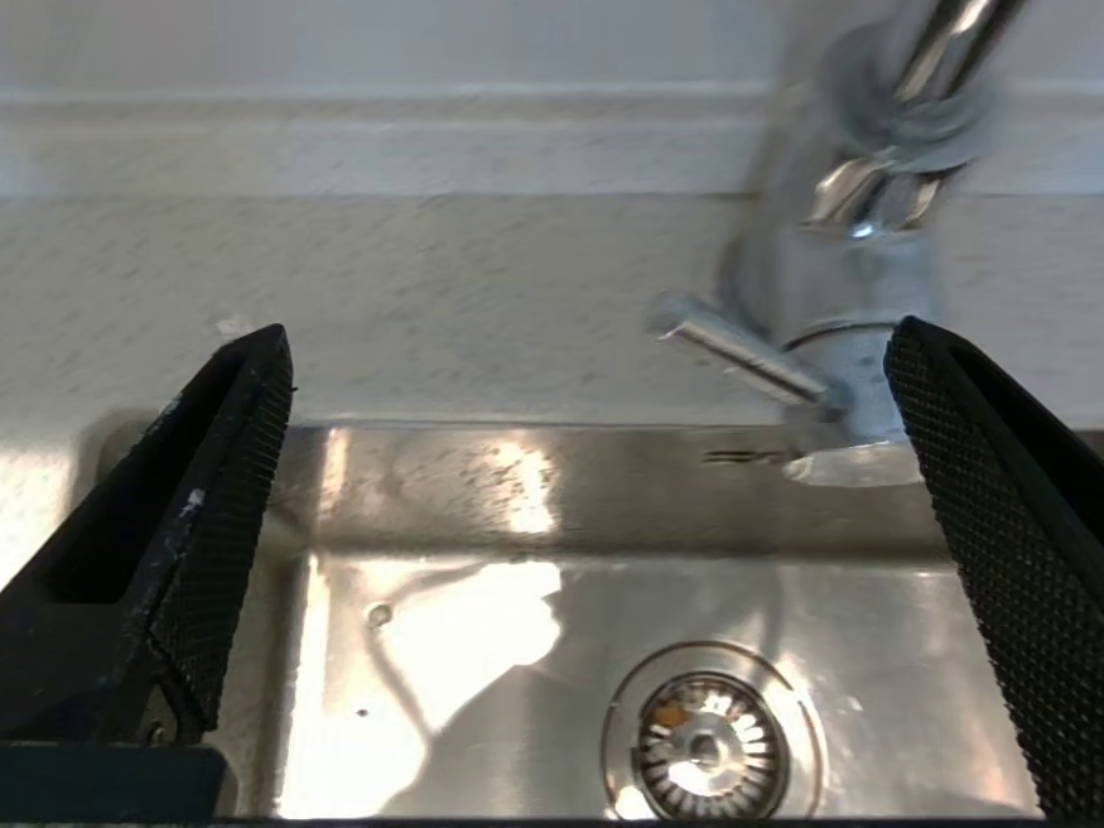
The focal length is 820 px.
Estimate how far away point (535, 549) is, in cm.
50.2
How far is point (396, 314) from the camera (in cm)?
33.4
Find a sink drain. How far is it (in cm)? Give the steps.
Position in the image: (709, 747)
Edges: (604, 731), (814, 731)
Size in the image = 814 - 604 = 210 px
Physical size: about 12.1 cm
Depth = focal length * physical size / size in the image = 820 * 12.1 / 210 = 47.2 cm
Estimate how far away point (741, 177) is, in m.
0.334
